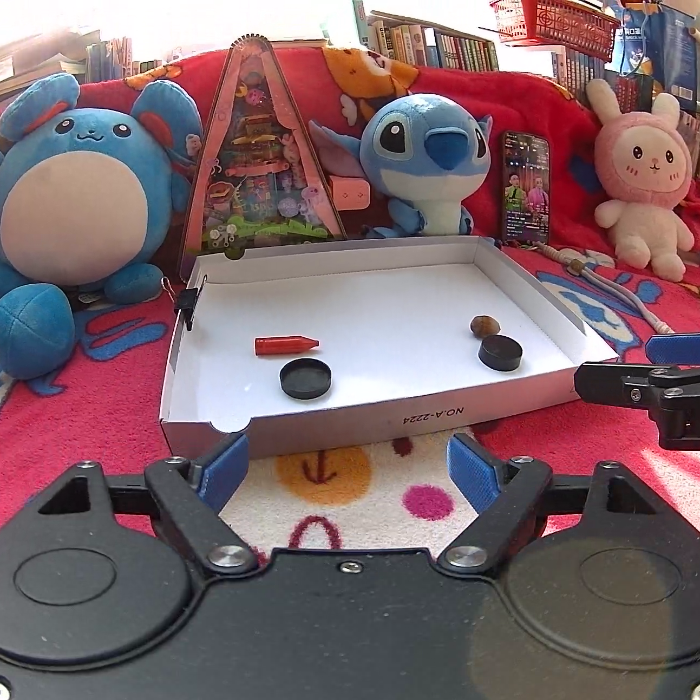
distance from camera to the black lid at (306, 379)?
Roughly 25.9 centimeters from the viewpoint.
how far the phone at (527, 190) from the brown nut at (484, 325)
roughly 29.6 centimeters
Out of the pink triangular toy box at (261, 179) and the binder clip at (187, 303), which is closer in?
The binder clip is the nearer one.
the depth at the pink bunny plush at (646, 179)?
Somewhere near 42.1 centimeters.
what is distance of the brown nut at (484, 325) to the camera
30.7 centimeters.
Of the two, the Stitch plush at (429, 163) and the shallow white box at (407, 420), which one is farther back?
Probably the Stitch plush.
